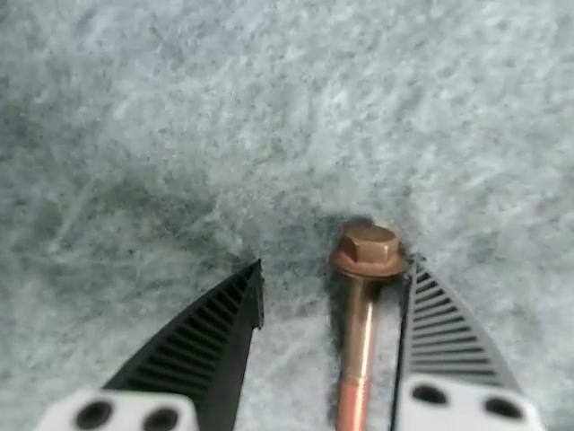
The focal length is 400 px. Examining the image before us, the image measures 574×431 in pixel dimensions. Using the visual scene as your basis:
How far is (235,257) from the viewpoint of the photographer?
0.120 m

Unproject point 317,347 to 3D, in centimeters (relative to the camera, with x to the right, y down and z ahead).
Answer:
(0.9, 4.2, 12.6)

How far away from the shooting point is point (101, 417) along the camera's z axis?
73 mm

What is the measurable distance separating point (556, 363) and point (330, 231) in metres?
0.082

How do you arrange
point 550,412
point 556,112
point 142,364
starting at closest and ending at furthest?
point 142,364, point 556,112, point 550,412

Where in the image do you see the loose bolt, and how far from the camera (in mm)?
[362,314], 116 mm

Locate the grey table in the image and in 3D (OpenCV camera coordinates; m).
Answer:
(179, 109), at (-0.030, -0.029, 0.111)

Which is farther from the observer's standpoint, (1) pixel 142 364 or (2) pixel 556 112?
(2) pixel 556 112

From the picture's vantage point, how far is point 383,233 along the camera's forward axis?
111 millimetres

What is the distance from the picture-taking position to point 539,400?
0.418 ft

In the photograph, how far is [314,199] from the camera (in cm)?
11.5

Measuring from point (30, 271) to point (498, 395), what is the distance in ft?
0.422

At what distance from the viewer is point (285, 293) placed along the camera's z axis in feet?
0.402

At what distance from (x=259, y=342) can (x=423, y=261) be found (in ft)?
0.183

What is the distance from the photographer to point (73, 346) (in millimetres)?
130

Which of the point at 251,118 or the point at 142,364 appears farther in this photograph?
the point at 251,118

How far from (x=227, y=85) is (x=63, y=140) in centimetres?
4.9

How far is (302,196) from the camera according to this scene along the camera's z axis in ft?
0.378

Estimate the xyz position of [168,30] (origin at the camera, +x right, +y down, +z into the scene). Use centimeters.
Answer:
(-3.1, -4.8, 10.7)
